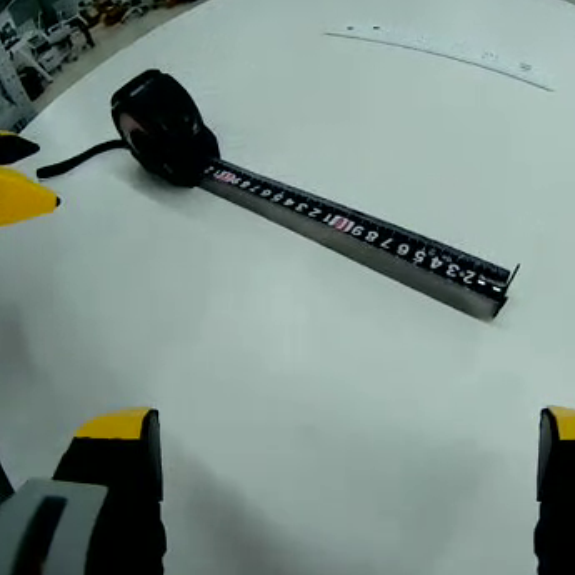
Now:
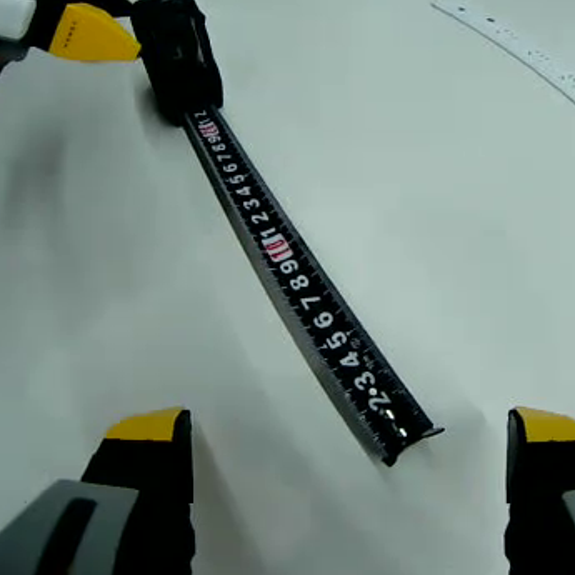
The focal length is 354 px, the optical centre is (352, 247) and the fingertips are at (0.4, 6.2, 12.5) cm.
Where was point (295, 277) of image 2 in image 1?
[367, 234]
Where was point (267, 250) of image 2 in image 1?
[336, 227]
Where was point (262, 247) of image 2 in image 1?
[332, 226]
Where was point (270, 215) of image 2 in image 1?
[321, 208]
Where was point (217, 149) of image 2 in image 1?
[244, 185]
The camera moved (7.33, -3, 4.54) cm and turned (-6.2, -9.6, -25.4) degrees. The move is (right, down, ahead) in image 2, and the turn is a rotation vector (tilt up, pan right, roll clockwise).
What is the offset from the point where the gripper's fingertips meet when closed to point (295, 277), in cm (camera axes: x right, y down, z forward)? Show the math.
Match in image 1: (367, 234)
Lens distortion: small
With the camera's turn undone = (367, 234) rotated by (6.2, 9.6, 25.4) degrees = (439, 217)
Shift in x = 439 - 295 = 144 px
Pixels from centre = 439 - 352 = 87 px
Depth = (focal length * move right - pixels from centre * move ahead) / shift = (354 * 7.33 - 87 * 4.54) / 144 = (2594.82 - 394.98) / 144 = 2199.84 / 144 = 15.3 cm
Right of the camera = (x - centre x) * depth / focal length = (295 - 352) * 15.3 / 354 = -2.5 cm
Down from the camera = (y - centre y) * depth / focal length = (277 - 247) * 15.3 / 354 = 1.3 cm
Offset = (right, down, depth) - fingertips = (-2.5, 1.3, 15.3) - (0.4, 6.2, 12.5) = (-2.9, -4.9, 2.8) cm
Between the fingers? no
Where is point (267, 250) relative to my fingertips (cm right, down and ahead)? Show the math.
Match in image 1: (336, 227)
Lens distortion: small
With the camera's turn undone = (336, 227) rotated by (6.2, 9.6, 25.4) degrees = (413, 197)
Shift in x = 413 - 267 = 146 px
Pixels from centre = 413 - 352 = 61 px
Depth = (focal length * move right - pixels from centre * move ahead) / shift = (354 * 7.33 - 61 * 4.54) / 146 = (2594.82 - 276.94) / 146 = 2317.88 / 146 = 15.9 cm
Right of the camera = (x - centre x) * depth / focal length = (267 - 352) * 15.9 / 354 = -3.8 cm
Down from the camera = (y - centre y) * depth / focal length = (250 - 247) * 15.9 / 354 = 0.1 cm
Offset = (right, down, depth) - fingertips = (-3.8, 0.1, 15.9) - (0.4, 6.2, 12.5) = (-4.2, -6.1, 3.4) cm
Between the fingers? no
